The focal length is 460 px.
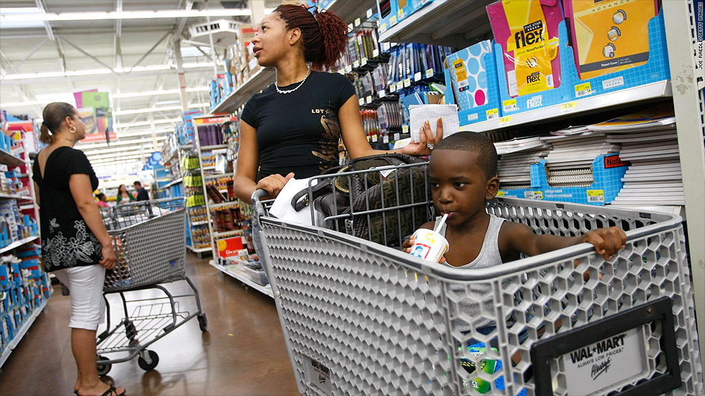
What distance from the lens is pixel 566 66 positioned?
149 centimetres

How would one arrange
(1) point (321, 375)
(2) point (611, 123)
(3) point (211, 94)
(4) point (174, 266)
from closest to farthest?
(1) point (321, 375) → (2) point (611, 123) → (4) point (174, 266) → (3) point (211, 94)

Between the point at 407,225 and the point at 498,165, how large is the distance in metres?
0.60

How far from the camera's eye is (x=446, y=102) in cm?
207

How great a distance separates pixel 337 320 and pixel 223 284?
4.76 meters

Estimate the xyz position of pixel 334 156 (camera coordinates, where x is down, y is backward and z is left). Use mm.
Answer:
(-168, -1875, 71)

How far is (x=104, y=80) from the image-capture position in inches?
680

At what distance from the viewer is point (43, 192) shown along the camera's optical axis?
270 cm

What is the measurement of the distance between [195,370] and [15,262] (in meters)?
2.55

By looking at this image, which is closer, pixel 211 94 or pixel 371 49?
pixel 371 49

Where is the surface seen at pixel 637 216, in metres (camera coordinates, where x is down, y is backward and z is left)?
(0.04, -1.00, -0.62)

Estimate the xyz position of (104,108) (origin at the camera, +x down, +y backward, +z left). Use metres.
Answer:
(-2.35, -12.23, 6.52)

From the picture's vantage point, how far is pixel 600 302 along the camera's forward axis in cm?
75

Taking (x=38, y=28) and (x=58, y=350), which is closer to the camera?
(x=58, y=350)

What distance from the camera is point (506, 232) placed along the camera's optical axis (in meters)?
1.22

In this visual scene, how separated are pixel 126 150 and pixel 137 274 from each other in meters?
32.3

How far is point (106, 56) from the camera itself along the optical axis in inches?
592

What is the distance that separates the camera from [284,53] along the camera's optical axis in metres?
1.84

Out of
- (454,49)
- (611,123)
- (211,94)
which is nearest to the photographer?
(611,123)

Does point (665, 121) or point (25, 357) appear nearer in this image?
point (665, 121)

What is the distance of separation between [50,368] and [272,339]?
1578 mm

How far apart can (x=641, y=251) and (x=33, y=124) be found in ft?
28.2

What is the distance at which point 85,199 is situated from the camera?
2.64 m
